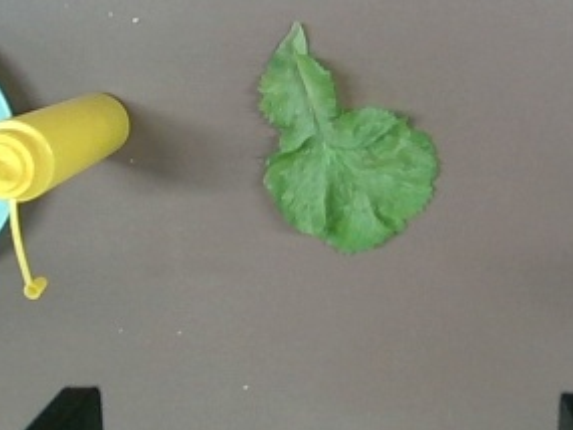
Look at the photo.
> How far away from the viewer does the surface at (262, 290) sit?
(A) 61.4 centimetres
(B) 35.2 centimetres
(A) 61.4 centimetres
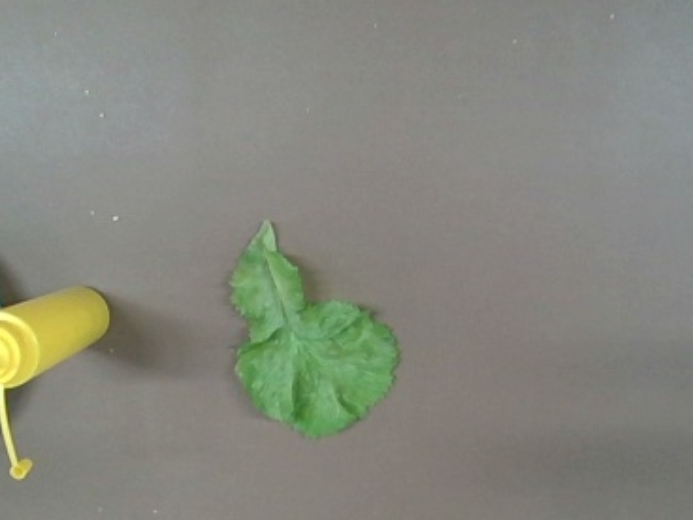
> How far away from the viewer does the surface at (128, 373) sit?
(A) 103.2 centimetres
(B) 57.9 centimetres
(B) 57.9 centimetres
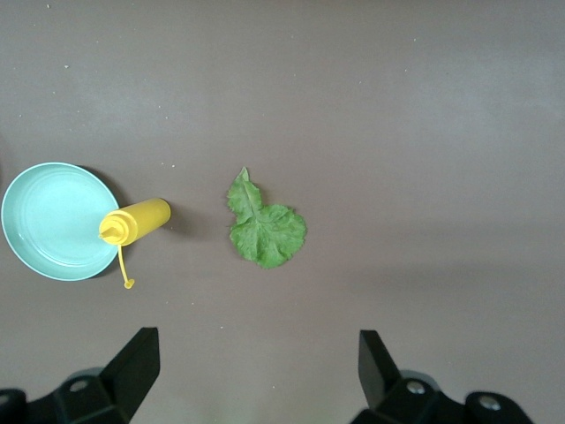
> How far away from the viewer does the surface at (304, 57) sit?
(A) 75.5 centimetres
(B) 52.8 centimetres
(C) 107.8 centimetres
(B) 52.8 centimetres
